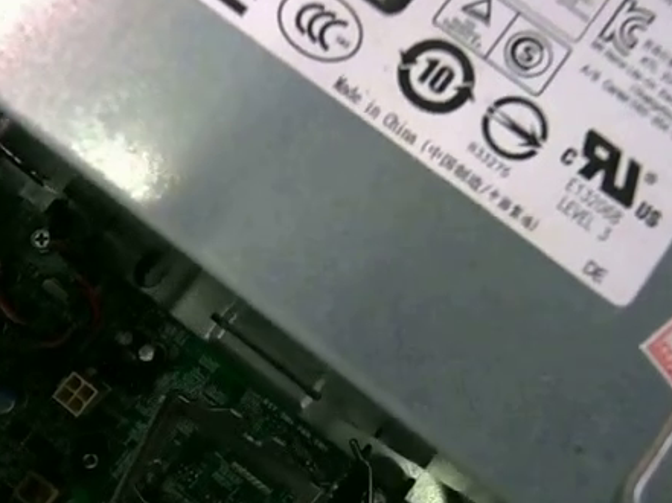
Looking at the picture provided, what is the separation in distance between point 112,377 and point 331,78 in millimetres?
154

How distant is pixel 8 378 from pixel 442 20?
0.175 meters

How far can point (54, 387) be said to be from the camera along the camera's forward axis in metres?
0.178

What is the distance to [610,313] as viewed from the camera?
53 mm

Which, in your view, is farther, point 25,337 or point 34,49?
point 25,337

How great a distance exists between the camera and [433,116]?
0.055 meters

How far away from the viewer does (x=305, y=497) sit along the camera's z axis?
18.1cm

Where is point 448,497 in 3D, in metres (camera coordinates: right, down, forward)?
(0.037, 0.080, 0.192)

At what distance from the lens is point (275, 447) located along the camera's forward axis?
0.183m

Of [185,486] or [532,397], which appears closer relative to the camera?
[532,397]

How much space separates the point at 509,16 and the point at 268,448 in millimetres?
155

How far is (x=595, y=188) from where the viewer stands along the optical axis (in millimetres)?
55

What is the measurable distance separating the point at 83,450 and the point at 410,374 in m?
0.160

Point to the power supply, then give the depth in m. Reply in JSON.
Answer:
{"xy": [418, 250], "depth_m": 0.052}

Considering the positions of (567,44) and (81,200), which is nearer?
(567,44)

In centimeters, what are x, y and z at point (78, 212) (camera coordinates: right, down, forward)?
(-8.4, -1.3, 19.3)

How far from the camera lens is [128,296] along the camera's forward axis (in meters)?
0.188

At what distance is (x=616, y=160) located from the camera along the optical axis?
5.6 centimetres
